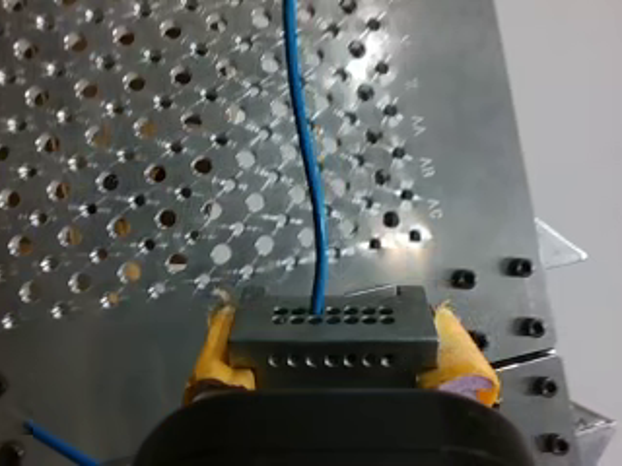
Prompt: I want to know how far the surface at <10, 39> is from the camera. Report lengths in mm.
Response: It's 248mm away.

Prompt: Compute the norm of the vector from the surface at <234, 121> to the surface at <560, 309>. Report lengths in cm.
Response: Approximately 20.7cm.

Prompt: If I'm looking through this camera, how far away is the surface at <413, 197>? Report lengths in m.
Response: It's 0.274m away.

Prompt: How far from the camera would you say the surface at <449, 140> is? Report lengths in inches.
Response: Roughly 10.9in from the viewpoint.

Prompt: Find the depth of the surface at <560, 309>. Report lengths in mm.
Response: Depth: 325mm.

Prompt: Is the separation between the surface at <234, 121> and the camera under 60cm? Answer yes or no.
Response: Yes.

